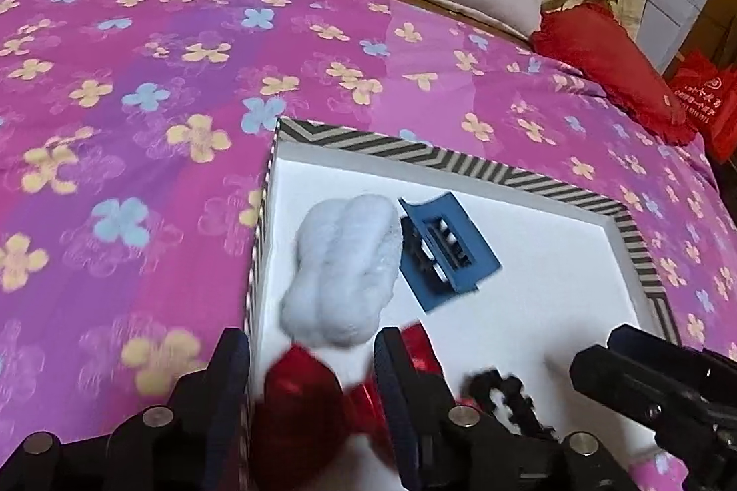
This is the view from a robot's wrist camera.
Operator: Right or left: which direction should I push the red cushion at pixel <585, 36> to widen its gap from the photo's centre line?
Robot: right
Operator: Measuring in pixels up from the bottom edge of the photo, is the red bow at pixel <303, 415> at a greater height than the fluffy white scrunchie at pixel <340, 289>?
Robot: no
